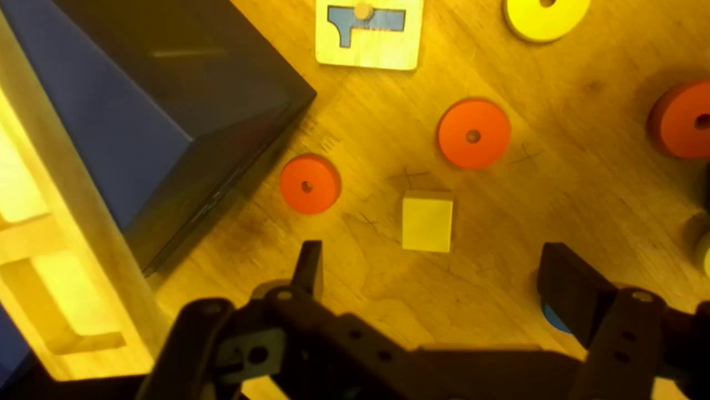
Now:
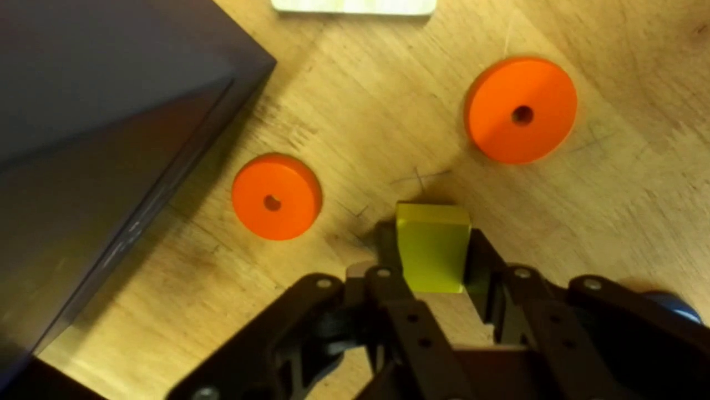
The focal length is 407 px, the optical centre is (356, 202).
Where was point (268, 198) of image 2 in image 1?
[304, 183]
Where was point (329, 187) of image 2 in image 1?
[345, 179]
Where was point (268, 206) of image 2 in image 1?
[304, 189]
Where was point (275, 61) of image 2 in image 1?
[316, 93]
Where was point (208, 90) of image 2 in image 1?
[277, 110]
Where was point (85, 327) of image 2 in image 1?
[165, 274]
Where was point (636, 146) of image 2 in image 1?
[555, 161]
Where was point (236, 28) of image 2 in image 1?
[293, 71]
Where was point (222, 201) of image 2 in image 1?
[272, 185]
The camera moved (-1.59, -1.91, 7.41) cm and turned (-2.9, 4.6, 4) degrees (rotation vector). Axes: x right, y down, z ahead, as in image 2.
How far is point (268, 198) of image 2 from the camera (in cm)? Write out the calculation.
Same point in image 1: (304, 183)
Lens distortion: small
With the camera's turn undone = (304, 183) rotated by (2.9, -4.6, -4) degrees = (268, 167)
Disparity in y = 167 − 198 = -31 px
Pixels from centre = 167 − 202 = -35 px
Depth = (focal length × move down − pixels from centre × move ahead) ÷ disparity = (407 × (-1.91) − (-35) × 7.41) ÷ (-31) = (-777.37 − (-259.35)) ÷ (-31) = -518.02 ÷ (-31) = 16.7 cm
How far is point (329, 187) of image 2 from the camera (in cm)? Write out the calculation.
Same point in image 1: (345, 179)
Lens distortion: small
With the camera's turn undone = (345, 179) rotated by (2.9, -4.6, -4) degrees = (310, 160)
Disparity in y = 160 − 187 = -27 px
Pixels from centre = 160 − 202 = -42 px
Depth = (focal length × move down − pixels from centre × move ahead) ÷ disparity = (407 × (-1.91) − (-42) × 7.41) ÷ (-27) = (-777.37 − (-311.22)) ÷ (-27) = -466.15 ÷ (-27) = 17.3 cm
